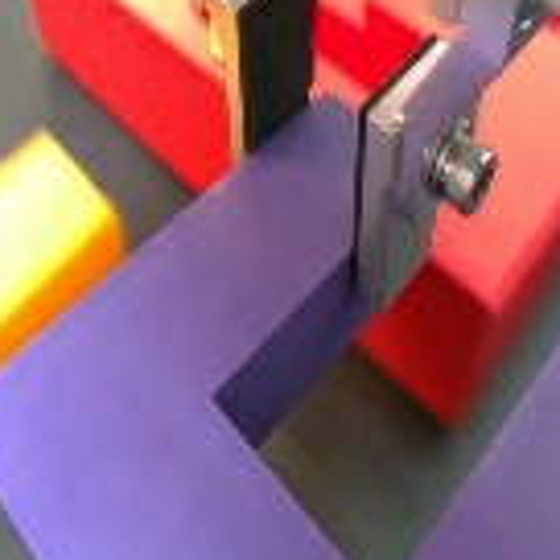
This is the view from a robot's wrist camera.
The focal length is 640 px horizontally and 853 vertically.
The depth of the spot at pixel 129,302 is 14 cm.
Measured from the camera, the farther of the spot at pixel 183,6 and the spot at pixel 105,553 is the spot at pixel 183,6.
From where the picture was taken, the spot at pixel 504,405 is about 22 cm away.
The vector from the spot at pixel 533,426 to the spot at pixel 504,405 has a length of 10 cm.
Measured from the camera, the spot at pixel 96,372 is 13 cm away.
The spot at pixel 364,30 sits 25 cm from the camera.
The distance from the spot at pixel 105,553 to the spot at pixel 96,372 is 3 cm.
